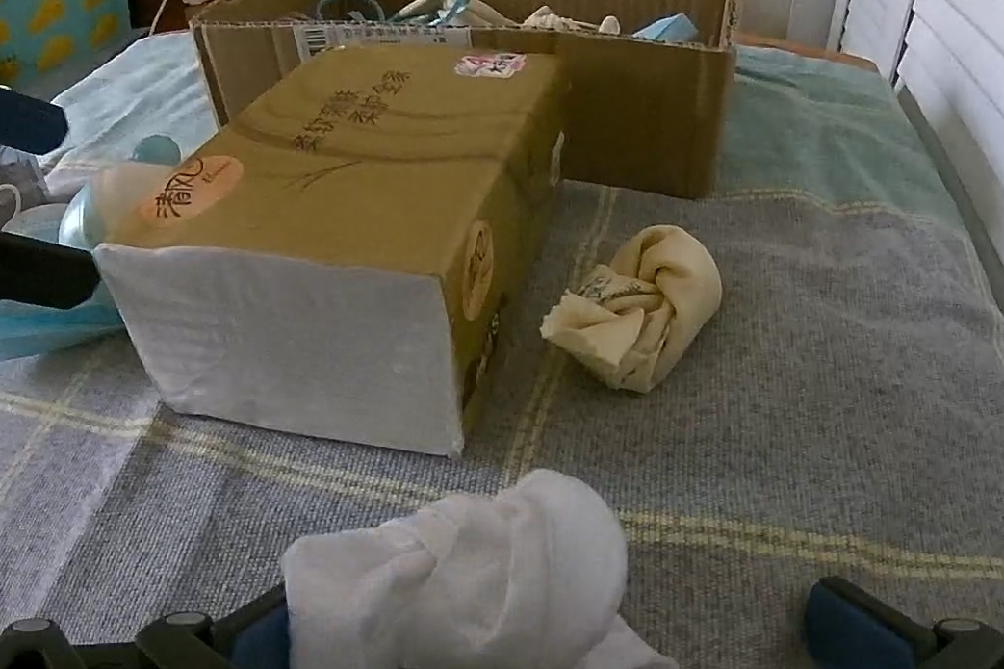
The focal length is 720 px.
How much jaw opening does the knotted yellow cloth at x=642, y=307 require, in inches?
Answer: approximately 1.4 in
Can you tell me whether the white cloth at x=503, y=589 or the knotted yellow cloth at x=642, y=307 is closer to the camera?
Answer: the white cloth
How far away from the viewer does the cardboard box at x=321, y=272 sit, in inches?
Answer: approximately 5.5 in
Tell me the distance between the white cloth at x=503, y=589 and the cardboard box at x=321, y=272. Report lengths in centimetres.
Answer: approximately 7.5 cm
